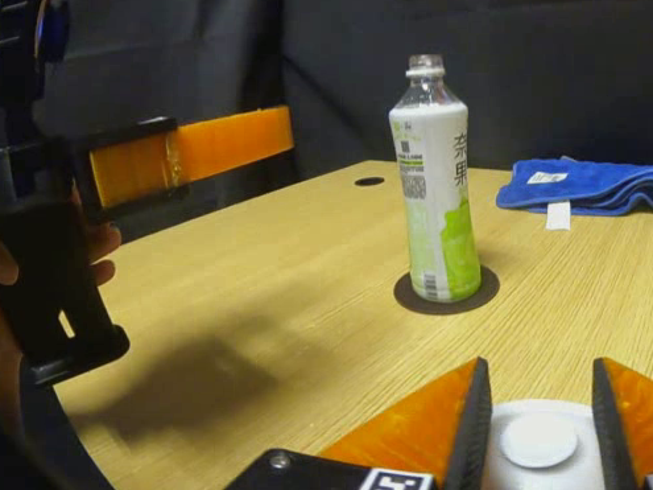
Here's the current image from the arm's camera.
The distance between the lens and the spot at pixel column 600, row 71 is 16 inches.
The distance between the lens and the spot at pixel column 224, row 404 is 10 inches.
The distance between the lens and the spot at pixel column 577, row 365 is 8 inches.
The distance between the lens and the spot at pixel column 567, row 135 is 19 inches.
